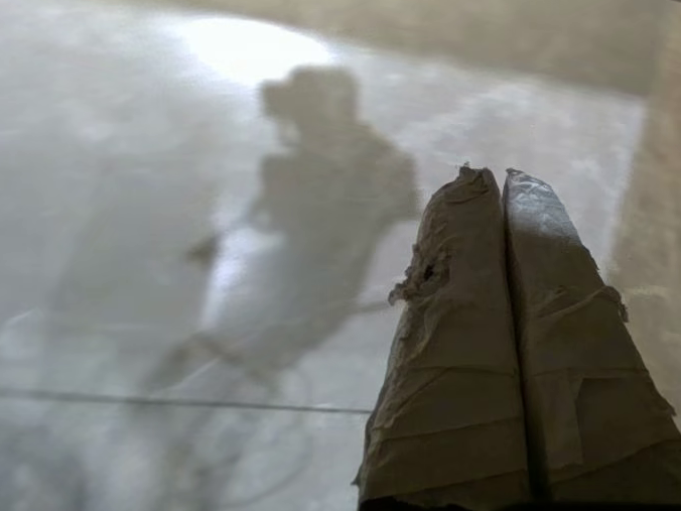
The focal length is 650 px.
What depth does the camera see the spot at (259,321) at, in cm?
61.0 cm
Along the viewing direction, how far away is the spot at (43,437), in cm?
62.9 cm
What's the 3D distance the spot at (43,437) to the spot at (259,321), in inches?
8.5 in
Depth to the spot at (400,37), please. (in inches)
21.5 in
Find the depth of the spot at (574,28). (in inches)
21.4 in
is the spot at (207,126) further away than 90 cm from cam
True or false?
False
